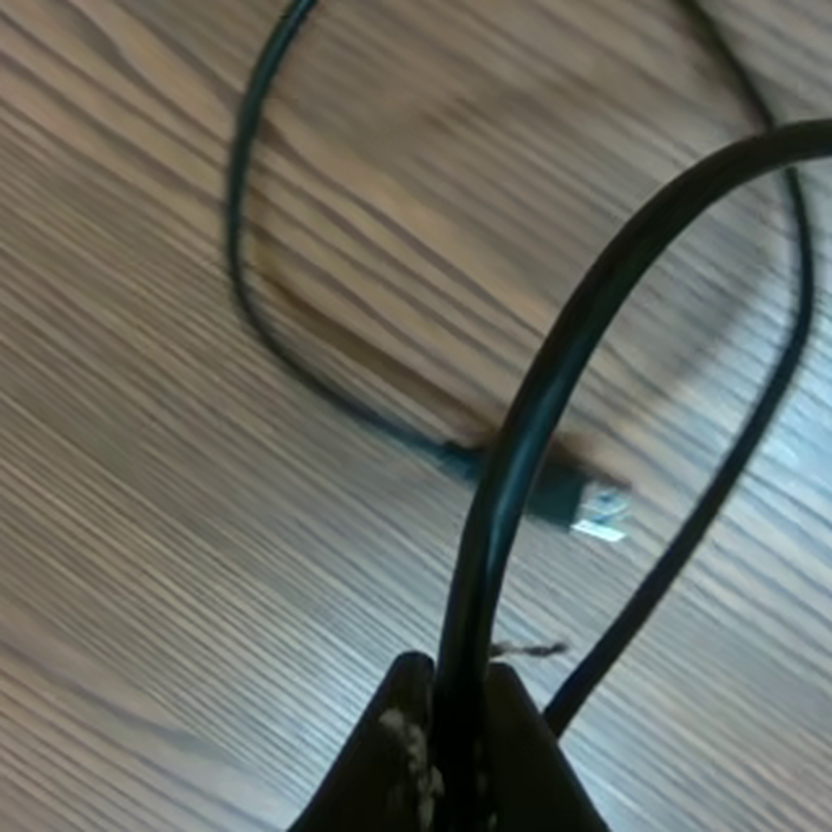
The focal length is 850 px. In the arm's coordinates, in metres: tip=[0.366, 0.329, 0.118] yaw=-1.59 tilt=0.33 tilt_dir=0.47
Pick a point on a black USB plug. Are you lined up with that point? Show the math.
Black USB plug: at (578, 503)
Going straight down, the gripper lands at: (540, 456)
Error right in the picture: about 0.010 m
Error up in the picture: about -0.011 m
Picture right, in the arm's axes = (cos(yaw), sin(yaw)) = (cos(-1.59), sin(-1.59)) = (-0.019, -1.000)
Picture up, in the arm's axes = (-sin(yaw), cos(yaw)) = (1.000, -0.019)
Move = error right * picture right + error up * picture up = 0.010 * (-0.019, -1.000) + (-0.011) * (1.000, -0.019) = (-0.011, -0.010) m
Goal = tip + move = (0.366, 0.329) + (-0.011, -0.010) = (0.355, 0.319) m
Distance to move = sqrt((-0.011)^2 + (-0.010)^2) = 0.015 m
Lined up (within 0.02 m)? 0.015 < 0.02, so yes
